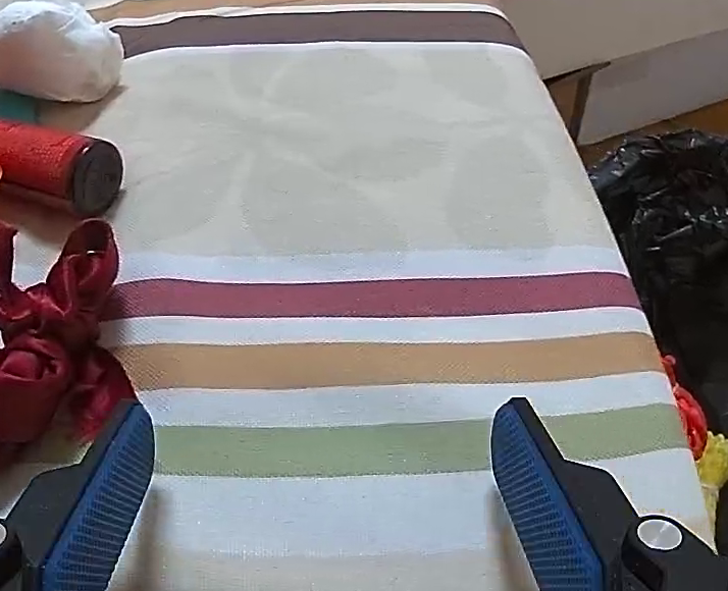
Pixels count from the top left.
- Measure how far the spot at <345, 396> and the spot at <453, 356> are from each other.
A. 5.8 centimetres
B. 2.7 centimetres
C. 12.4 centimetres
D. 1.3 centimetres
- B. 2.7 centimetres
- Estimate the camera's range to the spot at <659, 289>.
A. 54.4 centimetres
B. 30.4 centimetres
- B. 30.4 centimetres
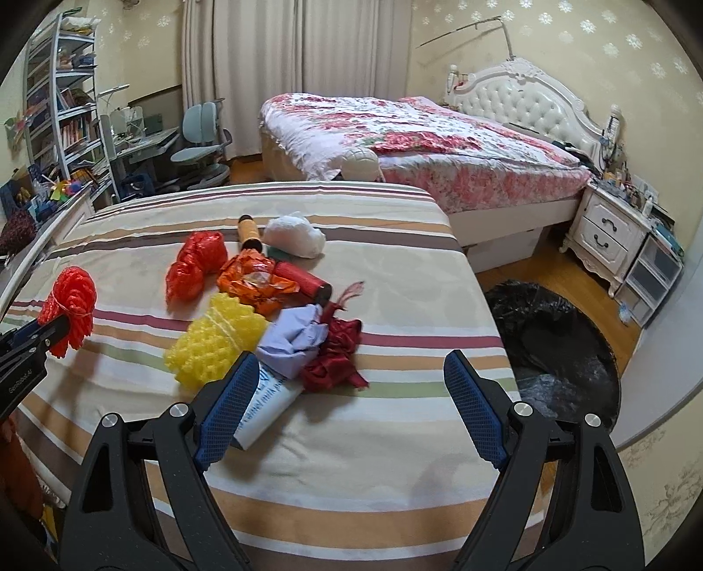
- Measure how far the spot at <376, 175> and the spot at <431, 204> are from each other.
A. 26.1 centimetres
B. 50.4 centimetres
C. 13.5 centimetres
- A. 26.1 centimetres
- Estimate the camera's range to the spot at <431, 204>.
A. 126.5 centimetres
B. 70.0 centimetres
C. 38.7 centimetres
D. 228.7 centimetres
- C. 38.7 centimetres
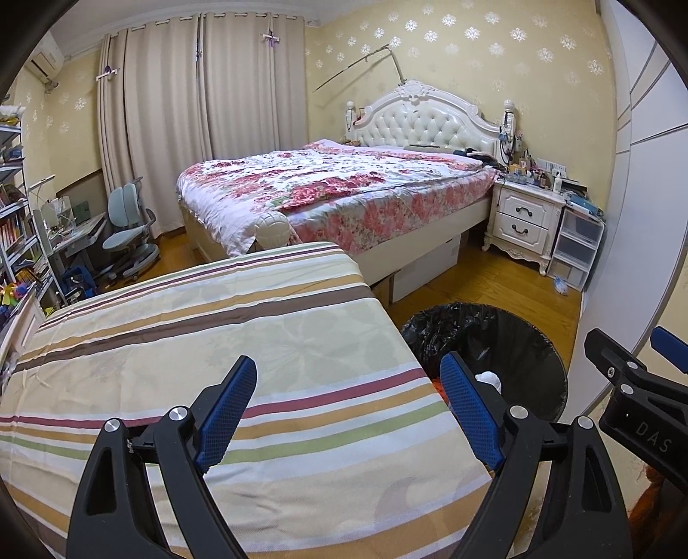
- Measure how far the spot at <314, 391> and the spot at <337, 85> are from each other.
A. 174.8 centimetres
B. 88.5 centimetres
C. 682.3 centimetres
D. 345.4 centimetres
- D. 345.4 centimetres
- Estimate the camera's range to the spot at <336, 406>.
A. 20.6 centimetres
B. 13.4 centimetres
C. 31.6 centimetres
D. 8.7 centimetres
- A. 20.6 centimetres
